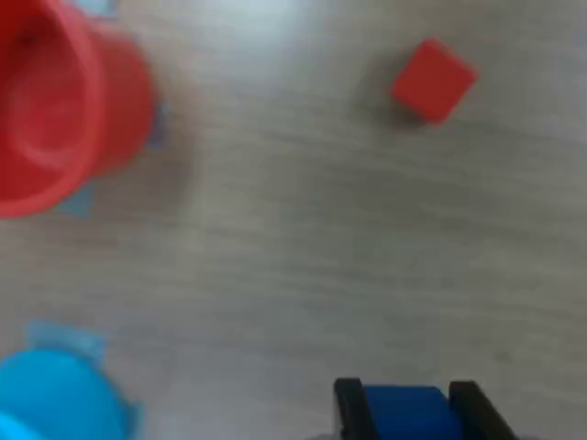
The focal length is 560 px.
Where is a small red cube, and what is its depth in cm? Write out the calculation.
Position in the image: (435, 80)
Edge pixels: (408, 63), (459, 101)
Size in the image = √((459 − 408)² + (101 − 63)²) = 64 px
Physical size ≈ 2.6 cm
Distance from the camera = focal length × physical size / size in the image = 560 × 2.6 / 64 = 22.8 cm
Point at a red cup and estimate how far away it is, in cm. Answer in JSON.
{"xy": [78, 93], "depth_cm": 26.8}
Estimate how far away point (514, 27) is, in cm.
24.3
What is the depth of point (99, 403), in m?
0.289
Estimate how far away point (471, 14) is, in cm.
24.3
